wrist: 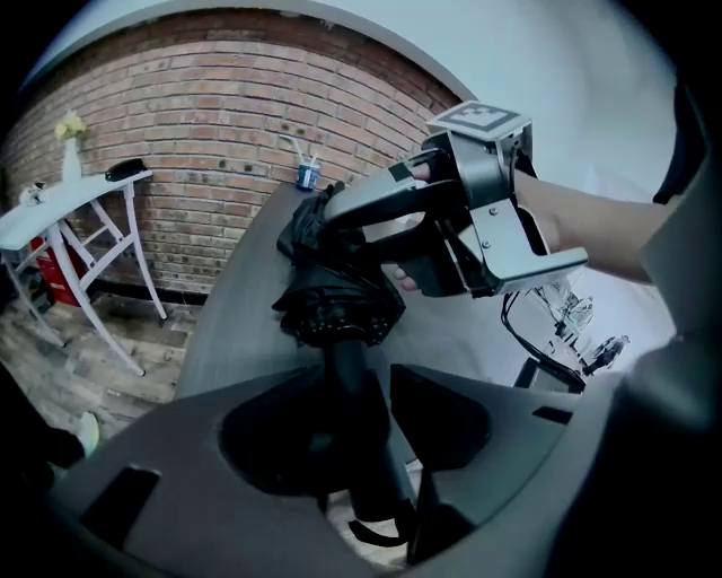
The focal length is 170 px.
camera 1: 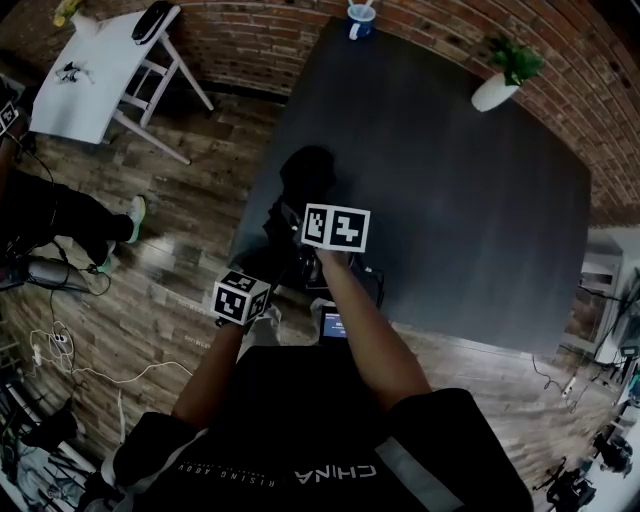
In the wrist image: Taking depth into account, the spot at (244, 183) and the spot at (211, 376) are 765 mm apart.
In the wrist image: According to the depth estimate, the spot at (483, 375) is 176 mm from the camera.
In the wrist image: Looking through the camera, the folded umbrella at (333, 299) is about 112 mm away.
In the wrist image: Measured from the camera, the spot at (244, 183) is 556 mm away.
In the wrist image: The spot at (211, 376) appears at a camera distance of 85 mm.
